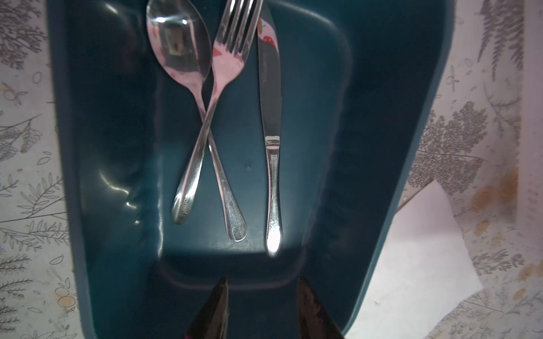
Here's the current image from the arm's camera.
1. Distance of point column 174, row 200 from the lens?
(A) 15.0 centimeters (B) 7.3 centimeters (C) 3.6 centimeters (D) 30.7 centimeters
A
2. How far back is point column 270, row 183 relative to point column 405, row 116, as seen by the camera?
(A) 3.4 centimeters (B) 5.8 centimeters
B
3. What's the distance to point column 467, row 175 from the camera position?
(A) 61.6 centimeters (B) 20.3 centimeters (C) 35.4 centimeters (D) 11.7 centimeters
B
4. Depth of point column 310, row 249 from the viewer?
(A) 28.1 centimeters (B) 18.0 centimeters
B
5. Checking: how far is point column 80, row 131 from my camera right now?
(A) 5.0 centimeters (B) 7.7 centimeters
B
